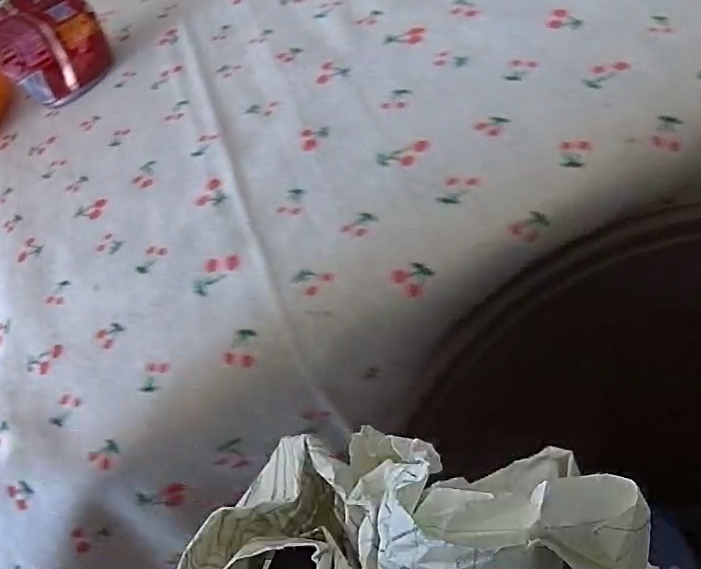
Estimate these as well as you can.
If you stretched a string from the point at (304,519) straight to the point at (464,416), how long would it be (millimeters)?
137 millimeters
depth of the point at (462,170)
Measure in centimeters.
23.6 centimeters
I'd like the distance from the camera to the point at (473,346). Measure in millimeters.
230 millimeters
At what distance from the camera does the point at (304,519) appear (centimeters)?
11.1 centimeters
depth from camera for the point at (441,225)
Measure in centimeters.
22.5 centimeters
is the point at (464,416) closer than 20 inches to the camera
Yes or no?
yes
